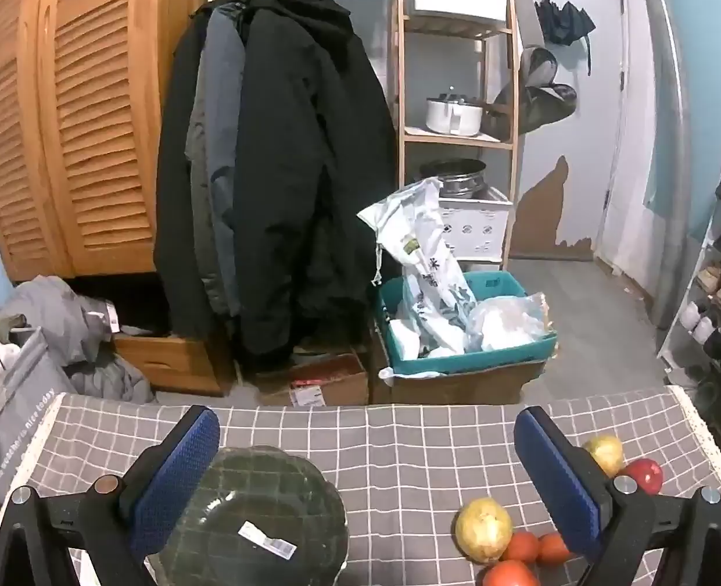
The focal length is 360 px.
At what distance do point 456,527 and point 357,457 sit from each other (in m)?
0.158

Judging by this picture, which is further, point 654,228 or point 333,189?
point 654,228

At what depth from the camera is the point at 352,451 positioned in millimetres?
434

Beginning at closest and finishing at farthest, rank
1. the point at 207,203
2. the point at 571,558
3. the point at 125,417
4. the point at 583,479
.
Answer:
the point at 583,479, the point at 571,558, the point at 125,417, the point at 207,203

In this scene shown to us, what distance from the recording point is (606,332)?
4.007 feet

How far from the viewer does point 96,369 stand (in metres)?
0.751

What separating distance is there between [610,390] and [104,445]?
1.369 metres

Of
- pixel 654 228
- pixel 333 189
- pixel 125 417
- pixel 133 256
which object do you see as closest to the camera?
pixel 125 417

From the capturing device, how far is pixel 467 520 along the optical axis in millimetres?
313

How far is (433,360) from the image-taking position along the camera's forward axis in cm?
62.8

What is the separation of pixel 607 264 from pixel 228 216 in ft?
6.437

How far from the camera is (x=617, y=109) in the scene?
131.4cm

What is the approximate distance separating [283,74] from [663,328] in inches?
68.59

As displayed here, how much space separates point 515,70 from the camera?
69.3 centimetres

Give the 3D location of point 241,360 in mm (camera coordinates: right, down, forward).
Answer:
(-347, 195, 993)

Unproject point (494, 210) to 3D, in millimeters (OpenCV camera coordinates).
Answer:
(326, -203, 817)

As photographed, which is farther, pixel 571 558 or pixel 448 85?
pixel 448 85

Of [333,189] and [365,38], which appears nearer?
[333,189]

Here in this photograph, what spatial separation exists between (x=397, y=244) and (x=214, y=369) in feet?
2.022

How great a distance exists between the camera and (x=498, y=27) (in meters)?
0.643

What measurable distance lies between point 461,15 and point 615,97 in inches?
53.22

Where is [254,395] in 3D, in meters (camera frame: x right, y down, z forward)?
(-0.308, 0.294, 0.975)

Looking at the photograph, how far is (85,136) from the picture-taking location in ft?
1.871
